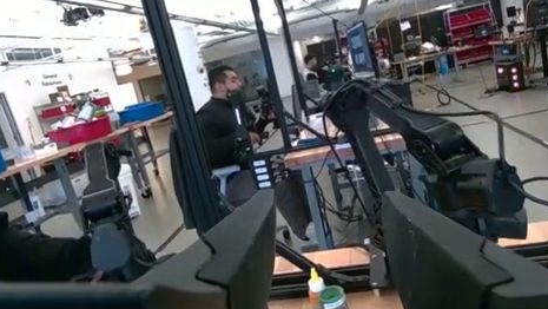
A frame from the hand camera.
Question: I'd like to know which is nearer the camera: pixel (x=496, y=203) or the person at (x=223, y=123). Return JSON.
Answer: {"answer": "pixel (x=496, y=203)"}

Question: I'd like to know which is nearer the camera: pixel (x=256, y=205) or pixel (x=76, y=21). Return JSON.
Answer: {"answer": "pixel (x=256, y=205)"}

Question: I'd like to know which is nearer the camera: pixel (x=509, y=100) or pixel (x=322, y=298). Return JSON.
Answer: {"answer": "pixel (x=322, y=298)"}

